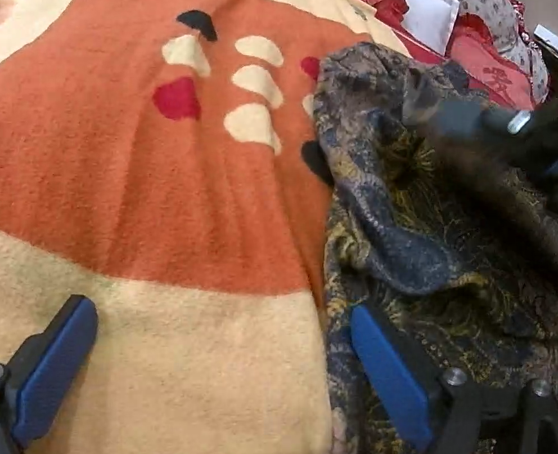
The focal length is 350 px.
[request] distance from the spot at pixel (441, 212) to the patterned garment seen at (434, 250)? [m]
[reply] roughly 0.053 metres
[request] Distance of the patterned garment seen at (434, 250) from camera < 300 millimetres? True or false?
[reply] true
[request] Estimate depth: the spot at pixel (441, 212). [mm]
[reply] It's about 185 millimetres away.
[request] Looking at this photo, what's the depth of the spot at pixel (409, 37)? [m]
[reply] The spot at pixel (409, 37) sits about 0.430 metres away.
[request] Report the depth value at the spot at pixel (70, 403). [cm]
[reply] The depth is 7.4 centimetres.
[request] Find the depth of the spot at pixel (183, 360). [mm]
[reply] Roughly 99 millimetres.
